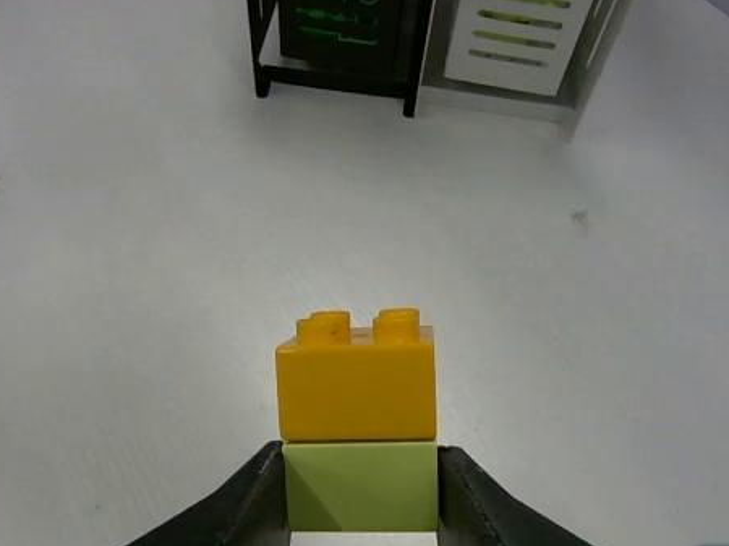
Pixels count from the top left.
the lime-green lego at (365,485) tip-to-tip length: 30 mm
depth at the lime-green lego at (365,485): 130 mm
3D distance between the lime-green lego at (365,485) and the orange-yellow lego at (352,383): 21 mm
